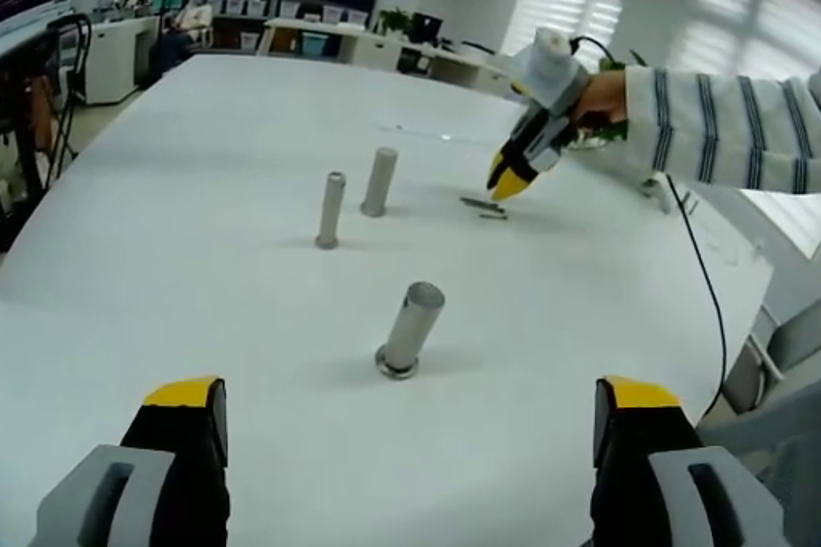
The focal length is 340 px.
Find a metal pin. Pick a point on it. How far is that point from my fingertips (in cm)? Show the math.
Where the fingertips would meet: pixel (414, 393), depth ≈ 11.6 cm
Metal pin: pixel (372, 207), depth ≈ 32.6 cm
Ahead = object depth − fingertip depth = 32.6 − 11.6 = 21.0 cm
Right of the fingertips ≈ -3.4 cm
Down from the fingertips ≈ -8.4 cm
Total distance = √(ahead² + right² + down²) = √(21.0² + (-3.4)² + (-8.4)²) = 22.9 cm
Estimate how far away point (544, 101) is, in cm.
30.3
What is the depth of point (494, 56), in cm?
348.3
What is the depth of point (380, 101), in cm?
68.6
